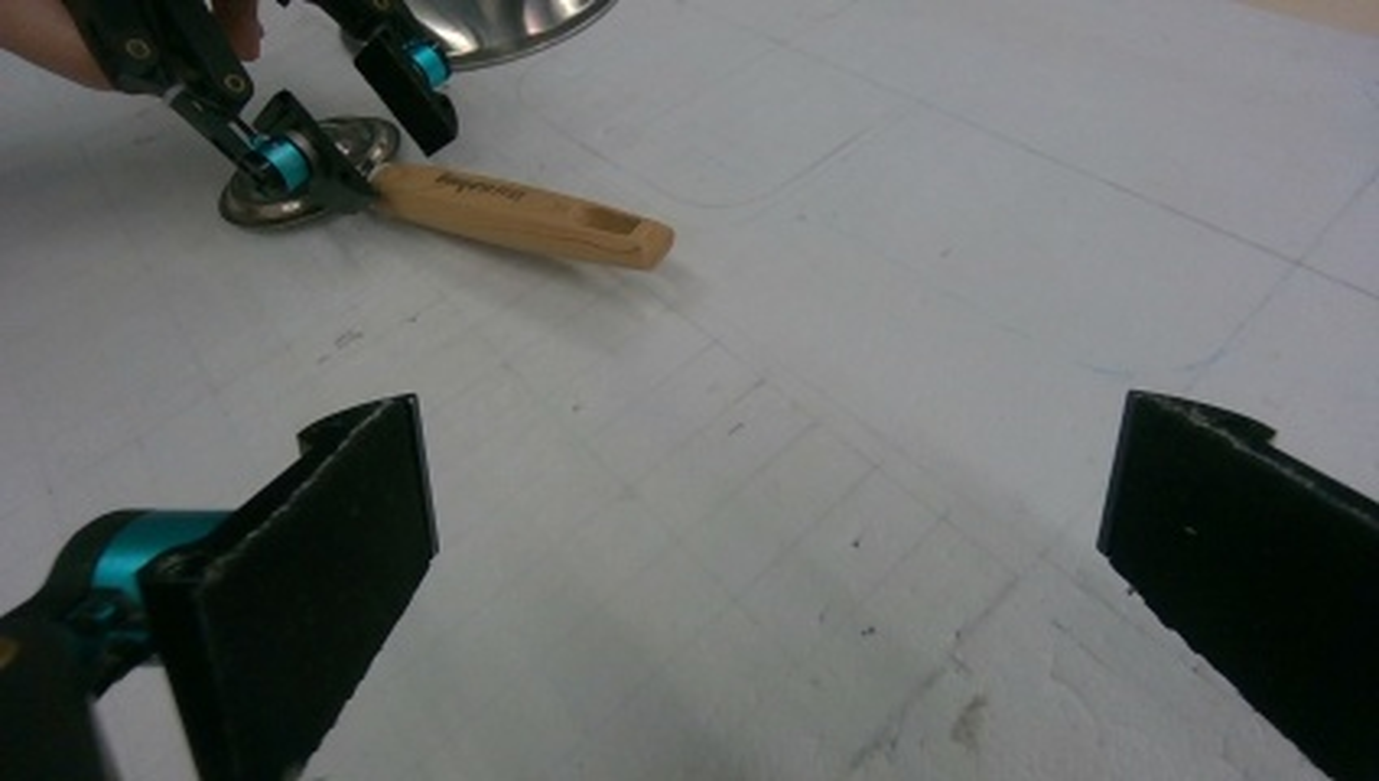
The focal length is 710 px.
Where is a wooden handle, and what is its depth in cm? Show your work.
Position in the image: (525, 219)
Edges: (513, 245), (527, 188)
Apparent span = sqrt((527 - 513)^2 + (245 - 188)^2) = 59 px
Actual span ≈ 1.8 cm
Depth = focal length * actual span / apparent span = 710 * 1.8 / 59 = 21.7 cm
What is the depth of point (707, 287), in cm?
21.5
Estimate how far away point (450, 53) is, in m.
0.319
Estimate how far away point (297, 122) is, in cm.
23.2
